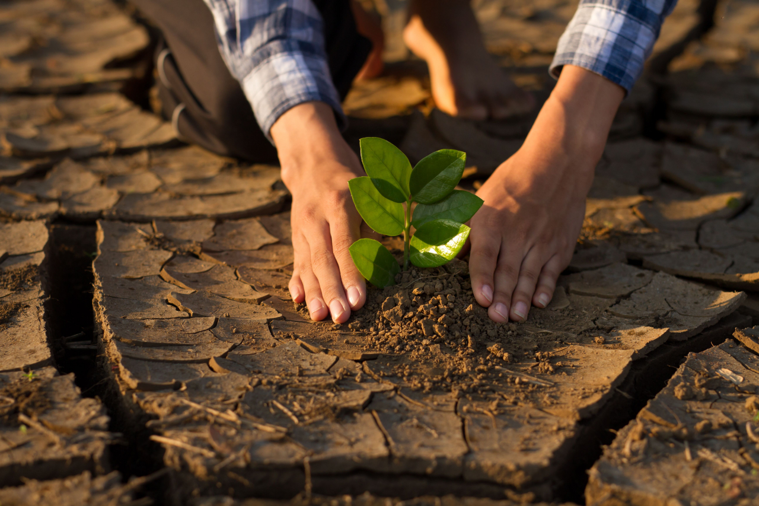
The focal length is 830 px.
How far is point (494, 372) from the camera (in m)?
0.74
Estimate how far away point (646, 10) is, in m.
0.91
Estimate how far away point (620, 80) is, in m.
0.90
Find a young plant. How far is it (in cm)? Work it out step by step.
Position in the image: (397, 208)
Opposite edges: (391, 284), (423, 158)
Apparent size = √((423 − 391)² + (284 − 158)²) = 130 px
Actual size ≈ 12.2 cm
Depth = focal length × actual size / apparent size = 830 × 12.2 / 130 = 77.9 cm
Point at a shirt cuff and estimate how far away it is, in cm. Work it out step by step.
Position in the image: (289, 85)
Opposite edges: (242, 86), (334, 85)
Apparent size = √((334 − 242)² + (86 − 85)²) = 92 px
Actual size ≈ 10.6 cm
Depth = focal length × actual size / apparent size = 830 × 10.6 / 92 = 95.6 cm
